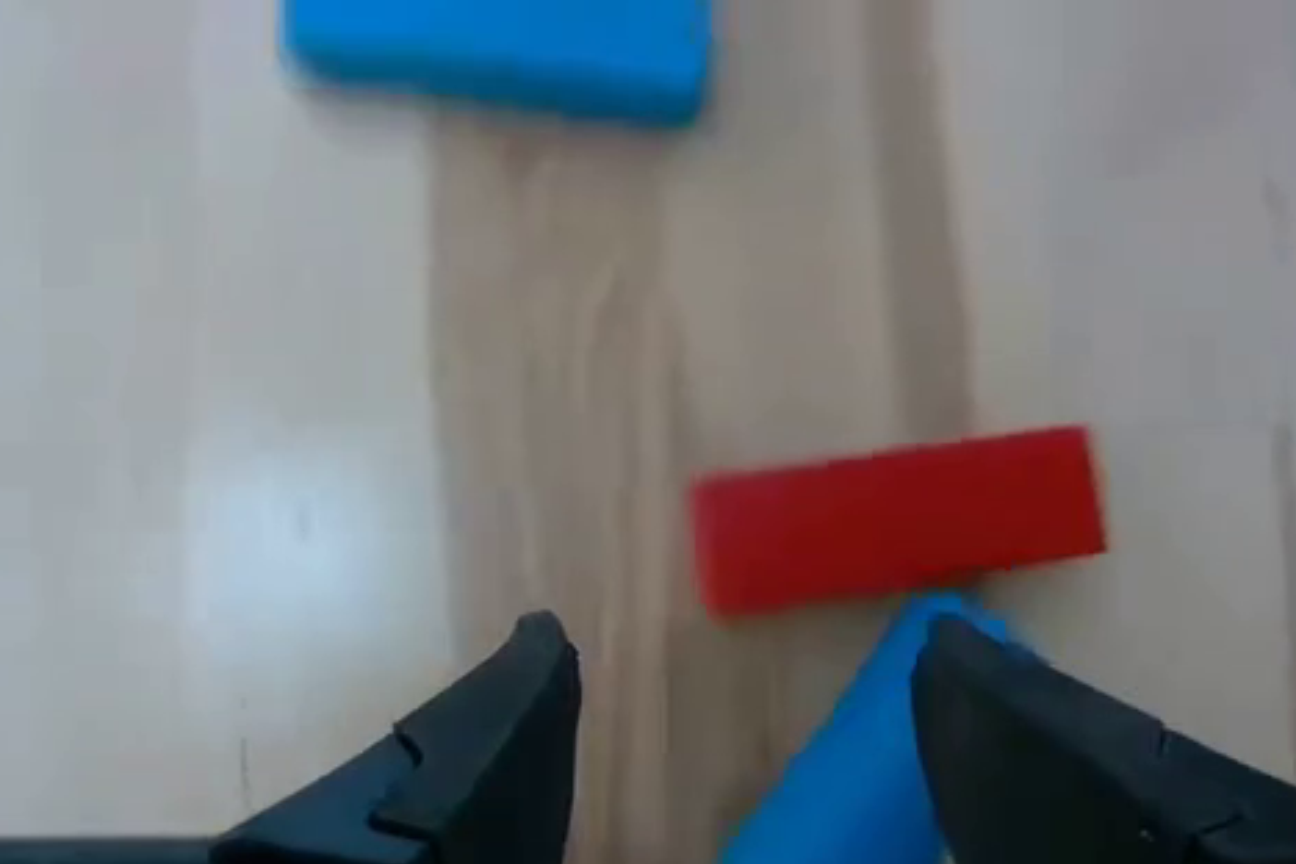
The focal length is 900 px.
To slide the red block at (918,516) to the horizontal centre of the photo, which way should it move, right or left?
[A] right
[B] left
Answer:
B
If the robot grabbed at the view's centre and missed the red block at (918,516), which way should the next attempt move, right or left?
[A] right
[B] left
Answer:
A
